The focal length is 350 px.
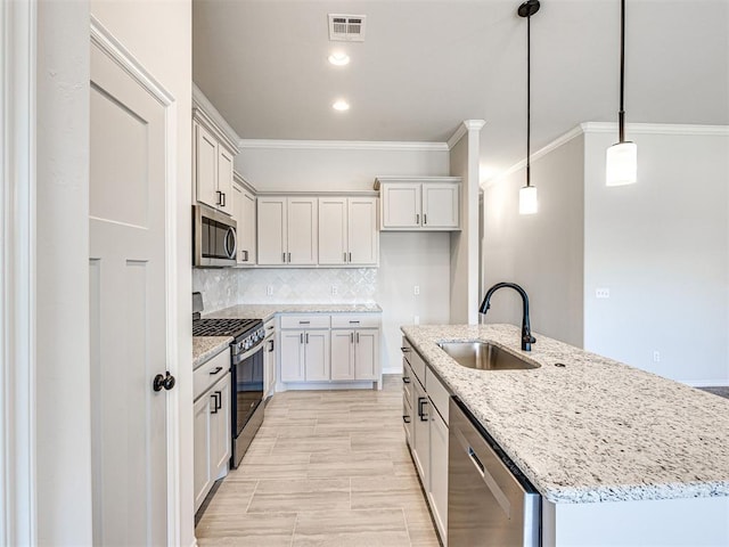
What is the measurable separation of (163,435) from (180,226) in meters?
0.87

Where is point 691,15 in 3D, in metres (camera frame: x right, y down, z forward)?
(2.13, -1.68, 2.29)

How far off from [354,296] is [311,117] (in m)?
2.16

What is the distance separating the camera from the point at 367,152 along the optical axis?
455 cm

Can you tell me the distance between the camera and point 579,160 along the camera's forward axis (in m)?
4.09

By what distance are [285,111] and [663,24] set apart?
3088 millimetres

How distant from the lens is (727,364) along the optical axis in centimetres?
408

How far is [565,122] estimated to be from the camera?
3930 mm

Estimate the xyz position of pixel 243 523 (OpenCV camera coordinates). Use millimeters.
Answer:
(-668, 1377, 1936)

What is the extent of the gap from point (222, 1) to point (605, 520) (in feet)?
9.48

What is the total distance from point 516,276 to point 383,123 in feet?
10.7

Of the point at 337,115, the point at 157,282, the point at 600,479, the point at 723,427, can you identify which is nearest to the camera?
the point at 600,479

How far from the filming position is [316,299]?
4.48 metres

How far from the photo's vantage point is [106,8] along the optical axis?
1079 millimetres

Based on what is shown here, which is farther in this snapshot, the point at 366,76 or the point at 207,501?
the point at 366,76

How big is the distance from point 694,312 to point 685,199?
1.31m

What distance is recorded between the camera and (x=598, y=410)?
1114mm

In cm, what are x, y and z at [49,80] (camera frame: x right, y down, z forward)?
(-46, -28, 51)

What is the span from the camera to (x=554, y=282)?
457 centimetres

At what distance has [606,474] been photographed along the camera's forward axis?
2.56 ft

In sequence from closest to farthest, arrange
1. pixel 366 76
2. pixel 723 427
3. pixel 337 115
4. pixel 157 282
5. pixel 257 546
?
pixel 723 427
pixel 157 282
pixel 257 546
pixel 366 76
pixel 337 115

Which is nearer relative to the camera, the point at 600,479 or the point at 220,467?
the point at 600,479

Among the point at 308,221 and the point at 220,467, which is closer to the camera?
the point at 220,467
